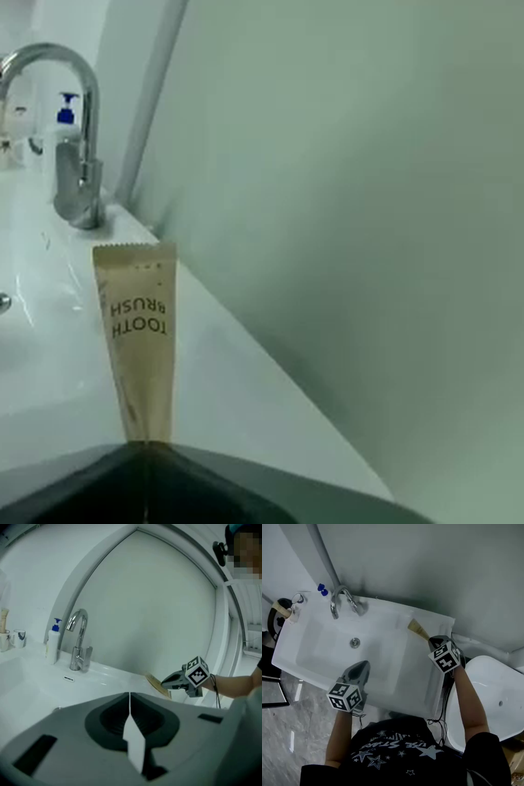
Operator: Let me know the depth of pixel (x=264, y=154).
Robot: Approximately 424 millimeters.
Operator: From where this photo was taken, how far away is pixel (x=354, y=482)?
Robot: Looks like 178 millimeters.
Operator: From where this photo was taken, how far away is pixel (x=328, y=312)?
Robot: Maybe 364 millimeters.
Operator: So which is further, pixel (x=224, y=112) or pixel (x=393, y=358)?
Robot: Pixel (x=224, y=112) is deeper.
Operator: Pixel (x=175, y=113) is how far from the camera?
Robot: Its depth is about 554 millimeters.
Operator: What's the 3D distance pixel (x=245, y=449) to pixel (x=264, y=154)?
Robot: Roughly 380 millimeters in a straight line.
